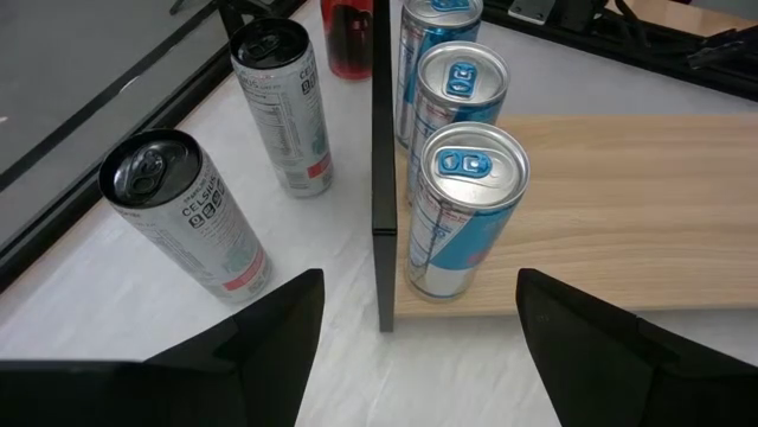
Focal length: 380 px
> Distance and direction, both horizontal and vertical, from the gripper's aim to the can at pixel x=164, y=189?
13 cm left; 0 cm up
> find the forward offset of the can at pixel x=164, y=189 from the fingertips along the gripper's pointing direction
approximately 10 cm
